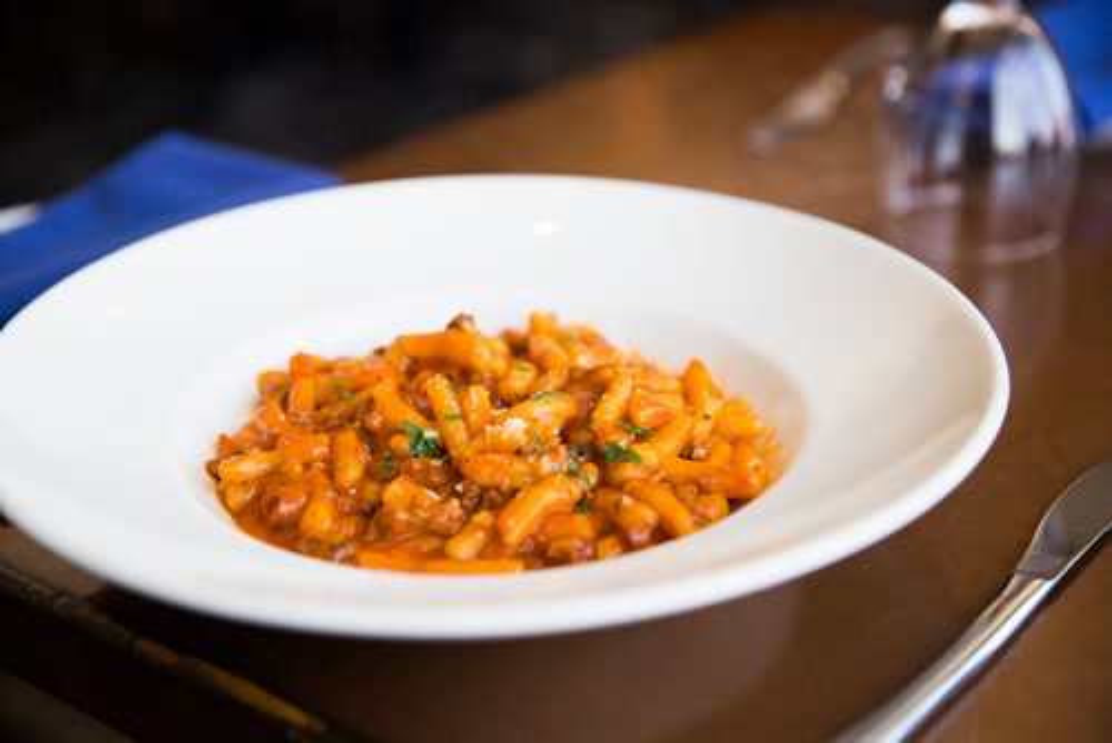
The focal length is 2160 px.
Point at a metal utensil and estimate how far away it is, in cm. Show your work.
Location: (826, 90)
Opposite edges: (750, 150), (906, 30)
Size in pixels = √((906 − 750)² + (150 − 30)²) = 197 px
Physical size ≈ 8.9 cm
Depth = focal length × physical size ÷ size in pixels = 2160 × 8.9 ÷ 197 = 97.6 cm
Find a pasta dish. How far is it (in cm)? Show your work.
Location: (488, 452)
Opposite edges: (207, 466), (772, 443)
Size in pixels = √((772 − 207)² + (466 − 443)²) = 565 px
Physical size ≈ 16.6 cm
Depth = focal length × physical size ÷ size in pixels = 2160 × 16.6 ÷ 565 = 63.5 cm
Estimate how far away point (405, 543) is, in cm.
60.5
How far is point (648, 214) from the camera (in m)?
0.740
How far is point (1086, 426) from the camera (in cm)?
68.5
